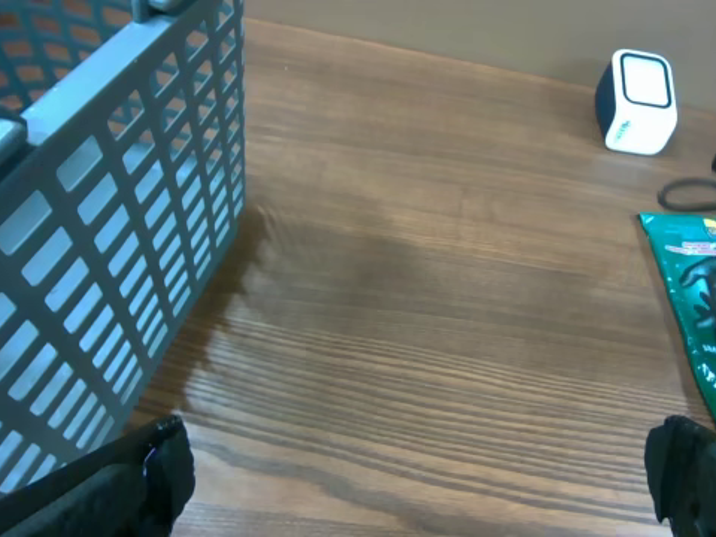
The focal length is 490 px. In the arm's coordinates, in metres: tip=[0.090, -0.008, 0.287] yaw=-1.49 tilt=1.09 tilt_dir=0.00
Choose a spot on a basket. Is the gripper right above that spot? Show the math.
Basket: at (99, 161)
Going straight down, the gripper lands: below the image
Gap right in the image ≈ -0.142 m
Gap up in the image ≈ 0.142 m
Image right, in the arm's axes = (cos(yaw), sin(yaw)) = (cos(-1.49), sin(-1.49)) = (0.081, -0.997)
Image up, in the arm's axes = (-sin(yaw), cos(yaw)) = (0.997, 0.081)
Move = gap right * image right + gap up * image up = -0.142 * (0.081, -0.997) + 0.142 * (0.997, 0.081) = (0.130, 0.153) m
Target = tip + move = (0.090, -0.008) + (0.130, 0.153) = (0.220, 0.145) m
Length of the move = sqrt(0.130^2 + 0.153^2) = 0.201 m
Lined up (within 0.02 m)? 0.201 >= 0.02, so no
